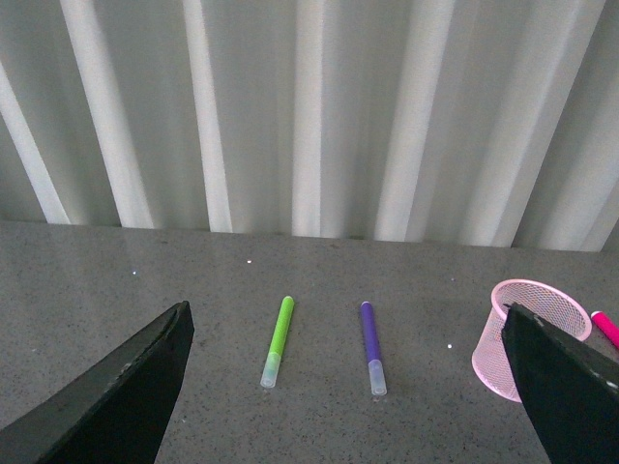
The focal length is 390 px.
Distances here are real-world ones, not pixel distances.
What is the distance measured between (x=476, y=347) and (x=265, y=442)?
262 mm

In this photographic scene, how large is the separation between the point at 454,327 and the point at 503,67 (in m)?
0.37

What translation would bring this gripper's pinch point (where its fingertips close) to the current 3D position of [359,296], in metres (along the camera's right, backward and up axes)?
(0.061, -0.438, -0.061)

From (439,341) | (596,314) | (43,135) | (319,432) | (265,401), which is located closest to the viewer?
(319,432)

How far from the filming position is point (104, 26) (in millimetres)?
500

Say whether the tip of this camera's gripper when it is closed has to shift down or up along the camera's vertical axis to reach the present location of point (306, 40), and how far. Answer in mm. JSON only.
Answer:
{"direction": "up", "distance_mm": 282}

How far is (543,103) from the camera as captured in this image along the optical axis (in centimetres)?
52.7

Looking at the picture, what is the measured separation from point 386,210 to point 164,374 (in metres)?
0.59

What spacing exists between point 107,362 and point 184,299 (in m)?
0.47

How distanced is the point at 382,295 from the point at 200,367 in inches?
10.26

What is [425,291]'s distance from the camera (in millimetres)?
555

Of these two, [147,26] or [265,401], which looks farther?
[147,26]

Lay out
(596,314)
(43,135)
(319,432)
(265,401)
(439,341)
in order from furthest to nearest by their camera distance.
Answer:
(43,135) → (596,314) → (439,341) → (265,401) → (319,432)

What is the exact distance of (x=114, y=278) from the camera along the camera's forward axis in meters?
0.56

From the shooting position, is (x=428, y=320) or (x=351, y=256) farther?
(x=351, y=256)

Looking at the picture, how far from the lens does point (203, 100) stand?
21.34 inches

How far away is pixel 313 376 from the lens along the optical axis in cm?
42.2

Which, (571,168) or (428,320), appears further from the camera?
(571,168)

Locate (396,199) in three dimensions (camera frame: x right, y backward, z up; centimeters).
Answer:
(14.1, -62.7, 6.2)

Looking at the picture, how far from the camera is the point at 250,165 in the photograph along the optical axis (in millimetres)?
623

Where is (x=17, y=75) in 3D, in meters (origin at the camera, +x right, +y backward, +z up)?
(-0.408, -0.536, 0.227)

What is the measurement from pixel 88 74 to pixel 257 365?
456 mm

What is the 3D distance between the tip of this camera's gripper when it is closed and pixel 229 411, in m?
0.33

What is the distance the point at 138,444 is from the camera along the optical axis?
0.248 ft

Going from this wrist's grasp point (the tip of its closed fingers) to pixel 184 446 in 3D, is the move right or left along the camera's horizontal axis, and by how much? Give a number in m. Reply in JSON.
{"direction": "left", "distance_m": 0.123}

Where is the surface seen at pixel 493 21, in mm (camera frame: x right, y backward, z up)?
(245, -508, 287)

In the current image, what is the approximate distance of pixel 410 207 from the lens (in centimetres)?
62.8
